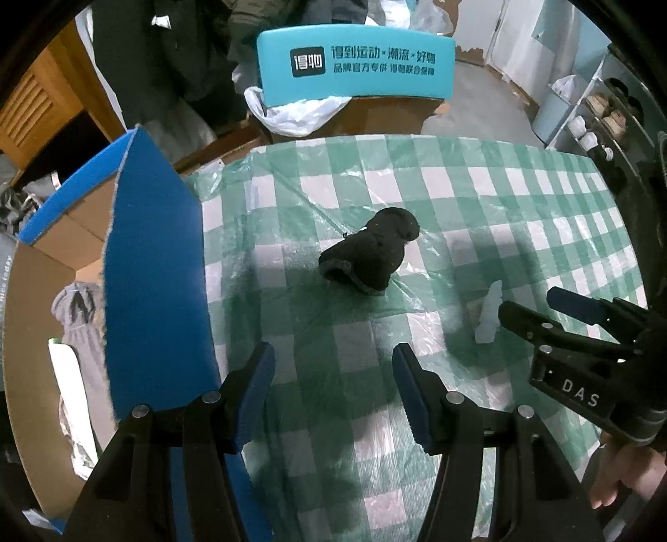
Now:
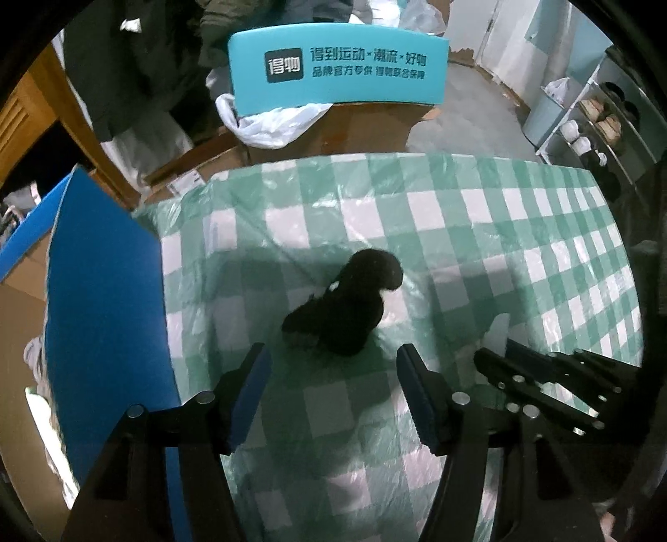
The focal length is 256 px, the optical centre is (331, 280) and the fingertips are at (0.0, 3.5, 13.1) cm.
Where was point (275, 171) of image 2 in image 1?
[307, 147]
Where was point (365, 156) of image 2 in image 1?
[384, 136]
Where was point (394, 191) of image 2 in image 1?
[409, 165]
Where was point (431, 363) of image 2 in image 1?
[447, 312]
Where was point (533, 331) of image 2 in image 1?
[538, 294]
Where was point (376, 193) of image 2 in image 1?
[394, 167]
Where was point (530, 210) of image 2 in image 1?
[532, 188]
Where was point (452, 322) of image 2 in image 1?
[464, 277]
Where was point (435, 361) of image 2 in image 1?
[450, 309]
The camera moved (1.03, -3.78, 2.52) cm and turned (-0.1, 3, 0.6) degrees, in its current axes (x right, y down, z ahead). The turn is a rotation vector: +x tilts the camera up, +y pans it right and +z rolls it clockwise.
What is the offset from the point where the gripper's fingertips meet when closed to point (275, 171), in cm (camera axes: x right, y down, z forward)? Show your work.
Same point in image 1: (307, 147)
Lens distortion: too large to triangulate
Estimated depth ~ 19.0 cm
Right of the camera ~ -4.6 cm
Down from the camera ~ -8.8 cm
From the fingertips = (right, down, depth) - fingertips = (-4.6, -8.8, 19.0) - (0.0, 3.5, 13.1) = (-4.6, -12.3, 5.9) cm
Would the fingertips close on that exact spot? no
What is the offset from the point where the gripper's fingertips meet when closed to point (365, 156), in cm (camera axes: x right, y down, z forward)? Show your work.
Same point in image 1: (384, 136)
Lens distortion: too large to triangulate
Estimated depth ~ 19.8 cm
Right of the camera ~ 2.8 cm
Down from the camera ~ -10.6 cm
From the fingertips = (right, down, depth) - fingertips = (2.8, -10.6, 19.8) - (0.0, 3.5, 13.1) = (2.8, -14.1, 6.7) cm
Would the fingertips close on that exact spot? no
